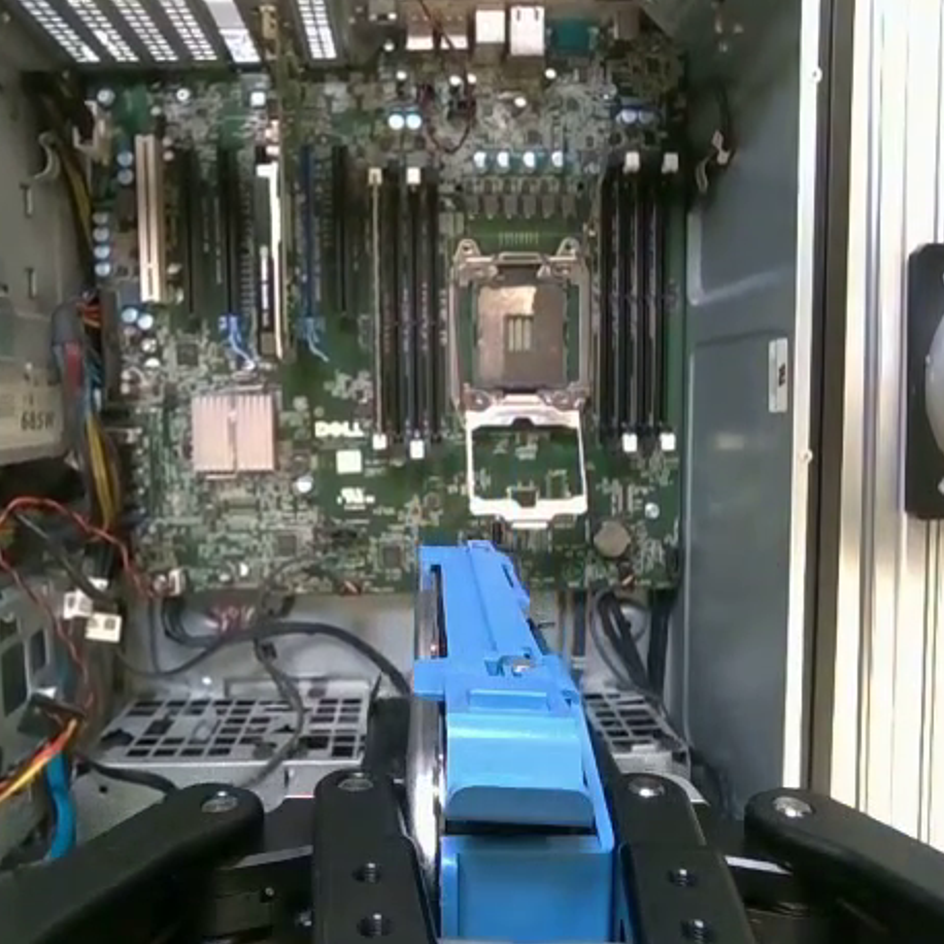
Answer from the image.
### Please report the distance between the lens and the motherboard.
approximately 17.5 in

### Please work out how wide the motherboard is.
approximately 12.3 in

